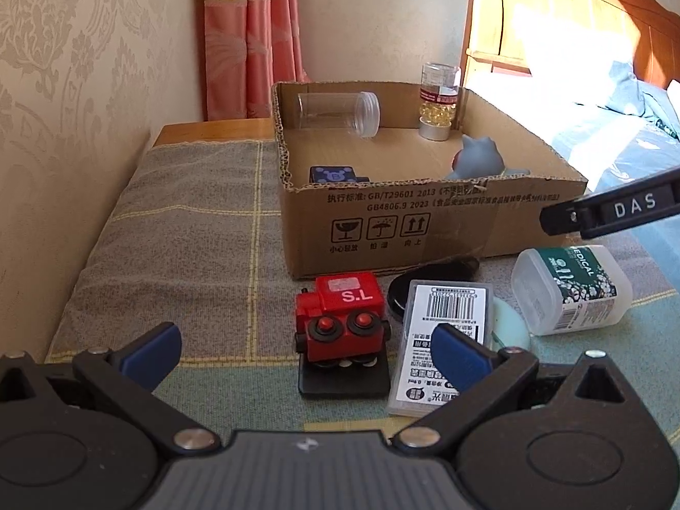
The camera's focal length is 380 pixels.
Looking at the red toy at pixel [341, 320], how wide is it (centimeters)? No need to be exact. roughly 5 centimeters
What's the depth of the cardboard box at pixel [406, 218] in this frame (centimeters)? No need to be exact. Around 25 centimeters.
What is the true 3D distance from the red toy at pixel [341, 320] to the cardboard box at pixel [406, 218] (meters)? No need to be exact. Just about 0.09 meters.
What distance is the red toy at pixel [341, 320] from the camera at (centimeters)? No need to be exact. Roughly 20 centimeters.
